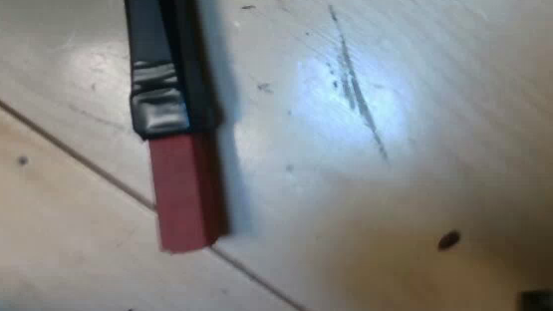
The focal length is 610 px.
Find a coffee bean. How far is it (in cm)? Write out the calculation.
Position in the image: (448, 239)
Edge pixels: (437, 247), (461, 233)
Size in pixels = sqrt((461 - 437)^2 + (247 - 233)^2) = 28 px
Real size ≈ 1.1 cm
Distance from the camera = focal length * real size / size in pixels = 610 * 1.1 / 28 = 24.0 cm
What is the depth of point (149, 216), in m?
0.274
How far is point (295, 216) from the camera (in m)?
0.264
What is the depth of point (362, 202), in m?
0.258
